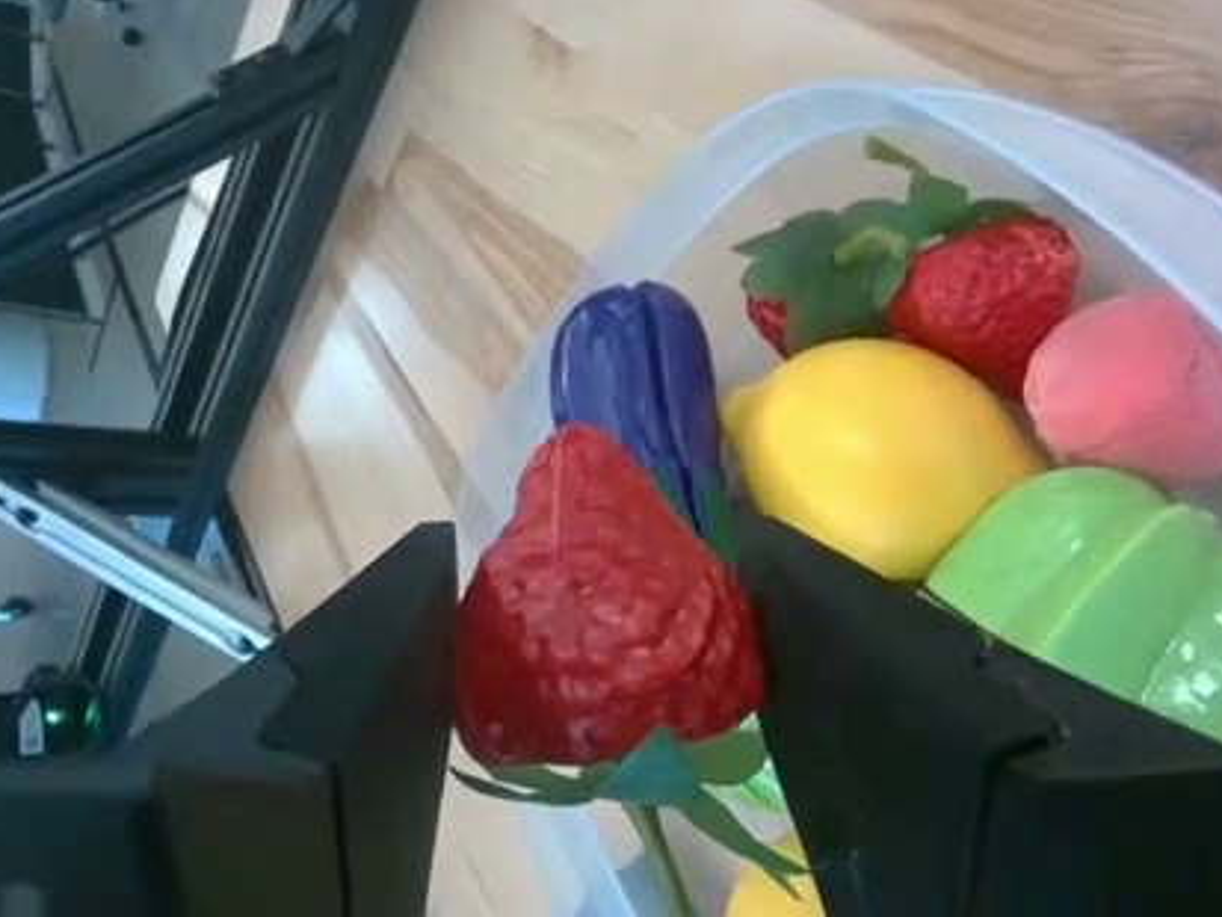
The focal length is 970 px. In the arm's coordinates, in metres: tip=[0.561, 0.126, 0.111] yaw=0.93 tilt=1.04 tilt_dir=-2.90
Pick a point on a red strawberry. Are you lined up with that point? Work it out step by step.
Red strawberry: at (590, 604)
Where the gripper would land if lowered vertically: (600, 554)
Gap right in the picture: about 0.009 m
Gap up in the picture: about -0.006 m
Picture right, in the arm's axes = (cos(yaw), sin(yaw)) = (cos(0.93), sin(0.93)) = (0.598, 0.802)
Picture up, in the arm's axes = (-sin(yaw), cos(yaw)) = (-0.802, 0.598)
Move = gap right * picture right + gap up * picture up = 0.009 * (0.598, 0.802) + (-0.006) * (-0.802, 0.598) = (0.010, 0.004) m
Goal = tip + move = (0.561, 0.126) + (0.010, 0.004) = (0.571, 0.130) m
Distance to move = sqrt(0.010^2 + 0.004^2) = 0.011 m
Lined up (within 0.02 m)? 0.011 < 0.02, so yes
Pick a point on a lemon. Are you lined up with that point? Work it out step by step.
Lemon: at (880, 454)
Where the gripper would land if lowered vertically: (600, 554)
Gap right in the picture: about -0.008 m (measured parallel to the ground, though from here the point appears right of the landing spot)
Gap up in the picture: about 0.019 m
Picture right, in the arm's axes = (cos(yaw), sin(yaw)) = (cos(0.93), sin(0.93)) = (0.598, 0.802)
Picture up, in the arm's axes = (-sin(yaw), cos(yaw)) = (-0.802, 0.598)
Move = gap right * picture right + gap up * picture up = -0.008 * (0.598, 0.802) + 0.019 * (-0.802, 0.598) = (-0.020, 0.005) m
Goal = tip + move = (0.561, 0.126) + (-0.020, 0.005) = (0.541, 0.131) m
Distance to move = sqrt((-0.020)^2 + 0.005^2) = 0.021 m
Lined up (within 0.02 m)? 0.021 >= 0.02, so no
